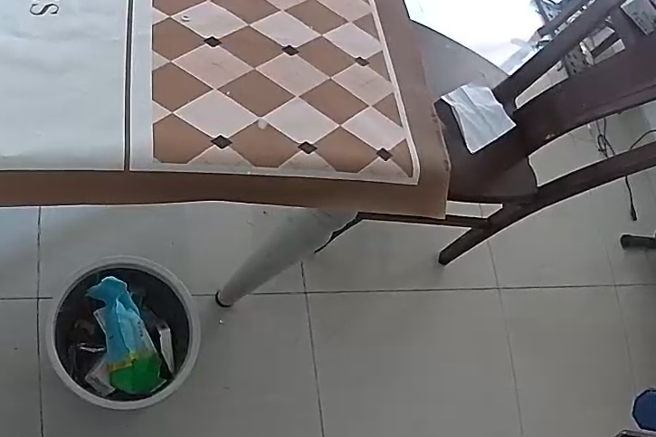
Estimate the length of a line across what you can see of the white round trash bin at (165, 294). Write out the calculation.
True size ≈ 24.8 cm
Edges: (115, 257), (130, 409)
Size in the image = √((130 − 115)² + (409 − 257)²) = 153 px
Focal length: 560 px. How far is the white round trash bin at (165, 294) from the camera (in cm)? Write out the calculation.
Depth = focal length × true size ÷ size in the image = 560 × 24.8 ÷ 153 = 90.8 cm
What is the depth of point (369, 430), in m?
1.218
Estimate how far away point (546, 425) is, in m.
1.386
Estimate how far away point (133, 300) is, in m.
0.848
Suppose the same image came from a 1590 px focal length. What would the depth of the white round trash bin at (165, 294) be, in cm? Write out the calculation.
Depth = focal length × true size ÷ size in the image = 1590 × 24.8 ÷ 153 = 257.7 cm
